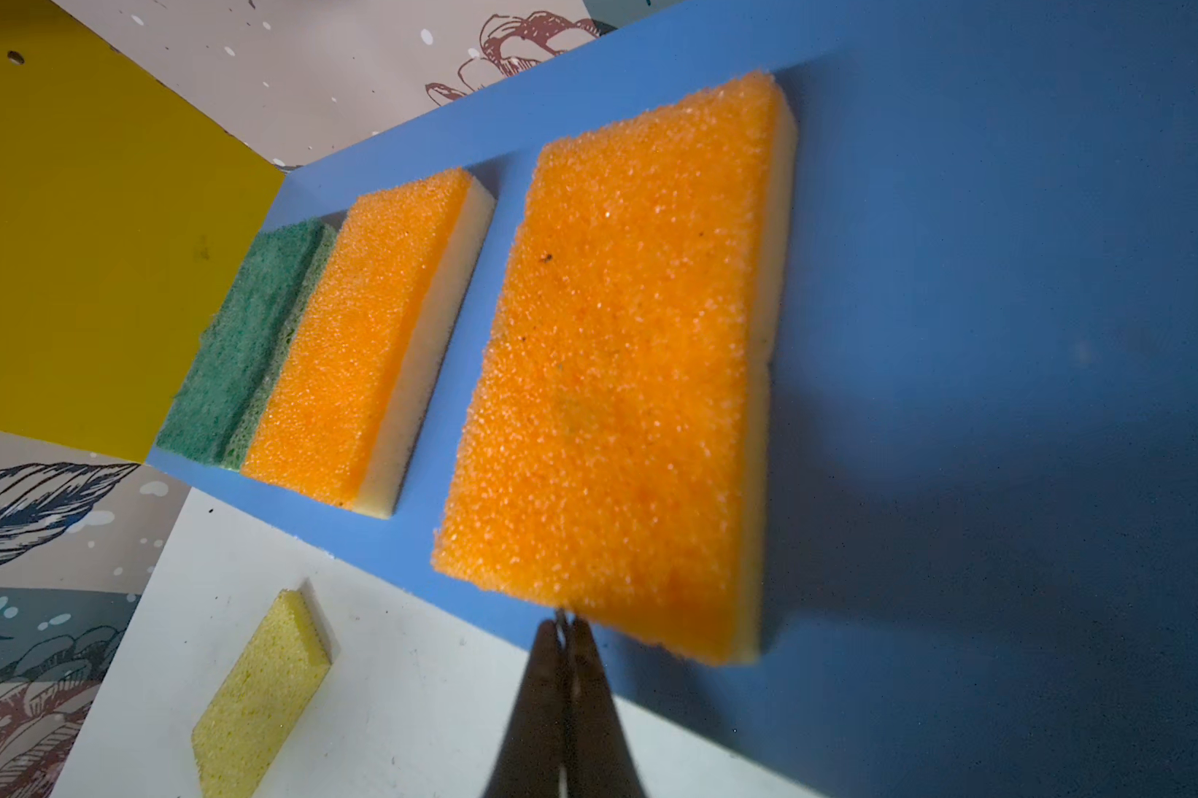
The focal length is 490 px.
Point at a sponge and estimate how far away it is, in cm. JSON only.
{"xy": [607, 489], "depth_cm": 9.7}
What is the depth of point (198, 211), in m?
0.31
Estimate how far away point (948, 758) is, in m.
0.07
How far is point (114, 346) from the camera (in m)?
0.28
